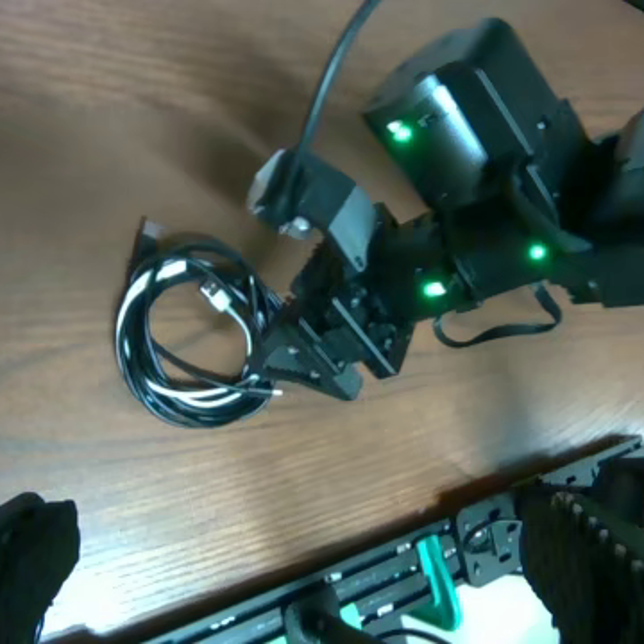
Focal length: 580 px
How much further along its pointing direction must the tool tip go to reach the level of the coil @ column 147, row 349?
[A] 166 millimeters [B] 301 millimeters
B
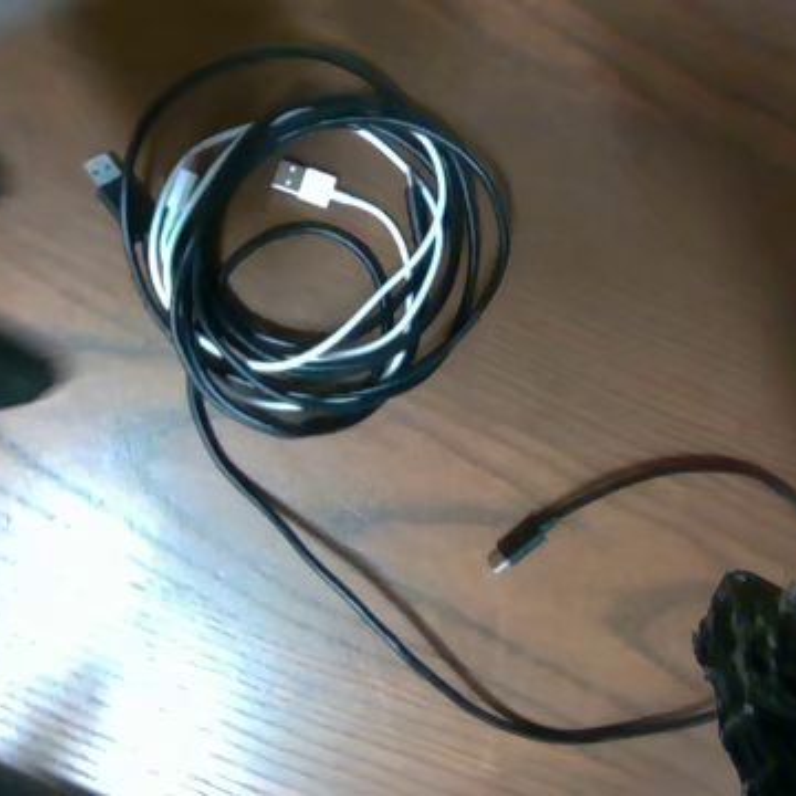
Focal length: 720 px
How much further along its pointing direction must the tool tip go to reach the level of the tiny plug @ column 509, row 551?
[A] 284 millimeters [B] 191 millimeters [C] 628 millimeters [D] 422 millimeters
B
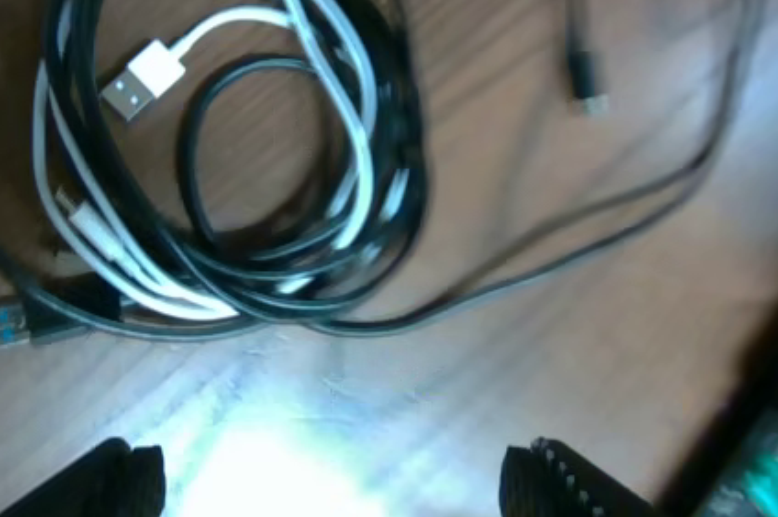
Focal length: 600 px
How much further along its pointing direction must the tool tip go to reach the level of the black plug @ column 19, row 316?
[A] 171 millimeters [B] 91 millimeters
B
